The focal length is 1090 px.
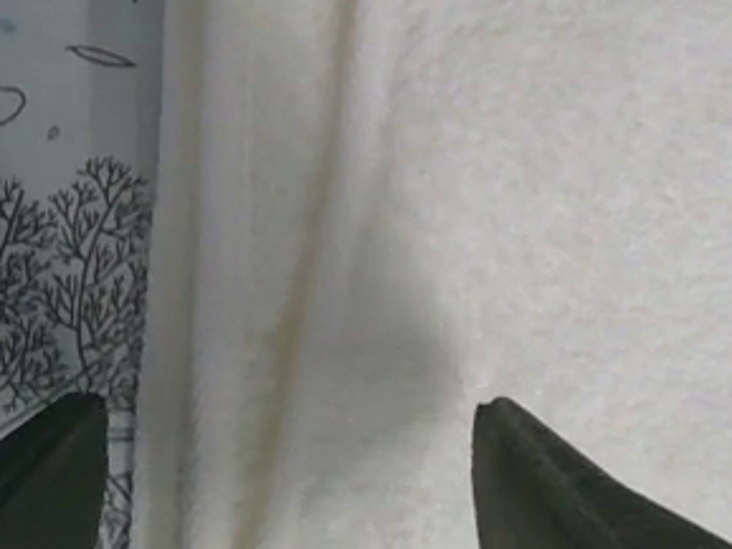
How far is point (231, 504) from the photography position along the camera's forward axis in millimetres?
164

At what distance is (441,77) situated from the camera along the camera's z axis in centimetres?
15.7

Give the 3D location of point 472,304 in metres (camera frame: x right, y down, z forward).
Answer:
(0.016, 0.005, 0.172)

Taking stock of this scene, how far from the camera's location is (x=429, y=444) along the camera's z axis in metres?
0.18

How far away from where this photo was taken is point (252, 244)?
153 mm

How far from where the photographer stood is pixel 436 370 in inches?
6.81

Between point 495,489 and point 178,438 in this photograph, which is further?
point 178,438

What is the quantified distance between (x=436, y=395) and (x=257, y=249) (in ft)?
0.13

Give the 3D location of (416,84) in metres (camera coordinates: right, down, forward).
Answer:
(0.007, -0.027, 0.156)

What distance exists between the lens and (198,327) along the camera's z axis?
0.503 feet

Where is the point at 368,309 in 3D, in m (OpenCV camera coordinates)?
(0.000, 0.005, 0.164)

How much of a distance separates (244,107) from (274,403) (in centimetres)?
4.5

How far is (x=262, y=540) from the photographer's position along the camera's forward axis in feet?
0.55

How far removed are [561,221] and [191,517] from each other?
0.240ft

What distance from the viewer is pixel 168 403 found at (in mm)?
157

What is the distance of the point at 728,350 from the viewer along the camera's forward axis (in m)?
0.20

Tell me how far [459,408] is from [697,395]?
0.159ft

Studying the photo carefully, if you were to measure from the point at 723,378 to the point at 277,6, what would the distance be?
108 millimetres

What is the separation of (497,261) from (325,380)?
0.03 m
